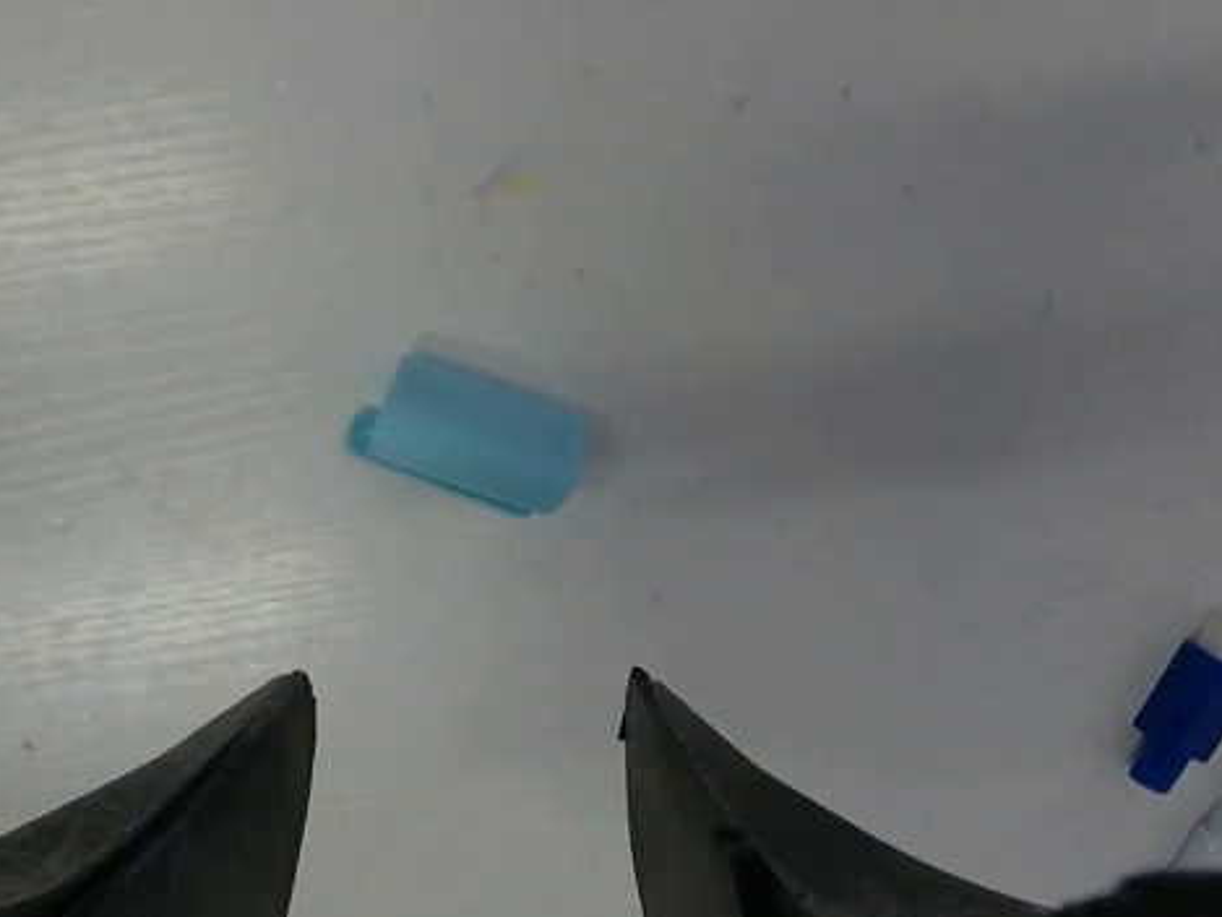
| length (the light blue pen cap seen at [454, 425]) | 1.5in |
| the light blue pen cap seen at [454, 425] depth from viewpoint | 7.6in |
